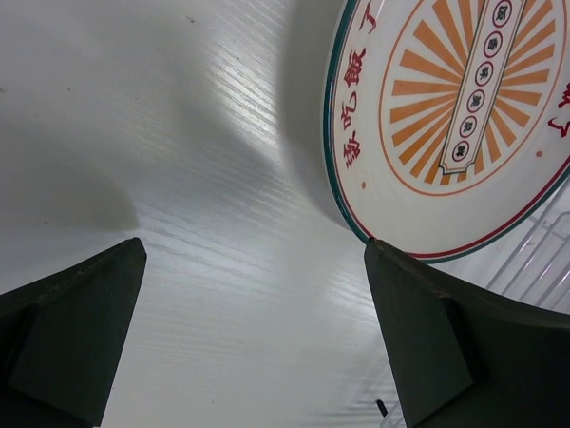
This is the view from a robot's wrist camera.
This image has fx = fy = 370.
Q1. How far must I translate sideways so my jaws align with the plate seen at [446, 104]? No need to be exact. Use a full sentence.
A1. The left/right gap between the gripper fingers and the plate seen at [446, 104] measures 4 in to the right.

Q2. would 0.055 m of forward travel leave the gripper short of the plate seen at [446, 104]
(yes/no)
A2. yes

